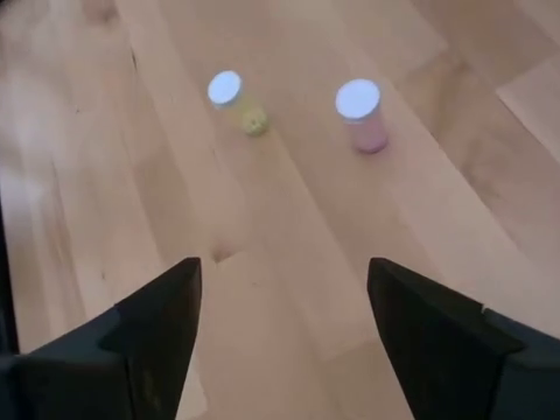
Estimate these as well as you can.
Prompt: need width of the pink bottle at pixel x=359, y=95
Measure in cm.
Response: About 2.2 centimeters.

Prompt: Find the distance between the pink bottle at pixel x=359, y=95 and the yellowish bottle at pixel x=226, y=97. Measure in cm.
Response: About 9.2 centimeters apart.

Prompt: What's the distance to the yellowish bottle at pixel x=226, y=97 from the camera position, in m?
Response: Estimated at 0.267 meters.

